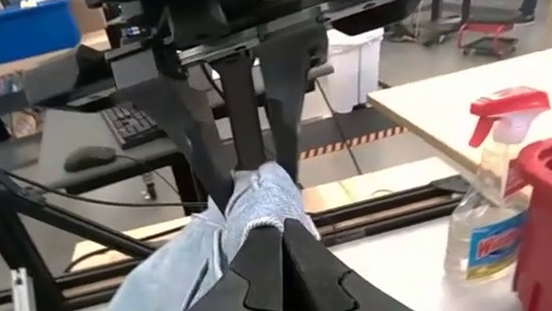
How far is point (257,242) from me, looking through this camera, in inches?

3.4 inches

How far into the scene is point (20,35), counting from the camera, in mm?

1720 millimeters

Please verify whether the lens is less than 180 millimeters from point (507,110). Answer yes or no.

no

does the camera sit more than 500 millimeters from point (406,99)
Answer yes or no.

yes

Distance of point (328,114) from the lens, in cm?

305.8 centimeters

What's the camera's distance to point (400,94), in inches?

42.8 inches

